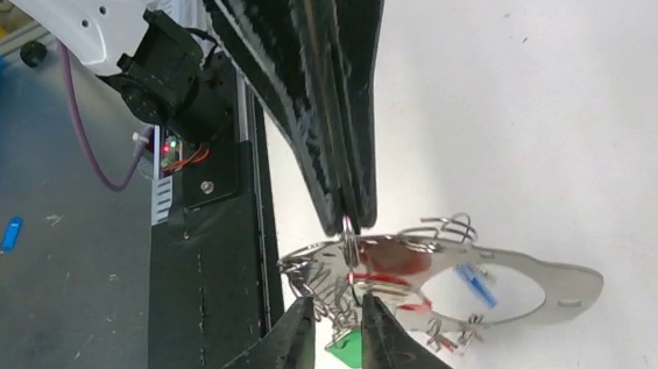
the blue tag at (473, 281) distance along gripper axis:
156 millimeters
the blue tag at (473, 281) lateral side:
right
